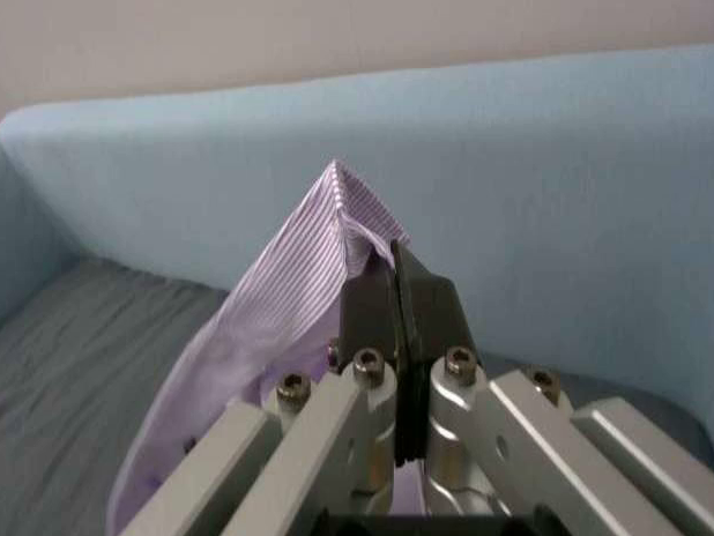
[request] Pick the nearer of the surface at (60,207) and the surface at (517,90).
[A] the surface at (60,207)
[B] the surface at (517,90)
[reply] [B] the surface at (517,90)
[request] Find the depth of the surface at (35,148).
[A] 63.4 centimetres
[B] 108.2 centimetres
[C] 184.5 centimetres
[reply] [B] 108.2 centimetres
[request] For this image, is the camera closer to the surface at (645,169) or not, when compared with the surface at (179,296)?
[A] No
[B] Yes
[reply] [B] Yes
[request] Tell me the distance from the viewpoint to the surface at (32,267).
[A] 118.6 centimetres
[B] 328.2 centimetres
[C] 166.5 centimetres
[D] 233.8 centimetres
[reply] [A] 118.6 centimetres
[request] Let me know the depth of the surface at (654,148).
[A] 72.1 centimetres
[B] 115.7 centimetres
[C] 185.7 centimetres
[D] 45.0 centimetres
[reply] [D] 45.0 centimetres
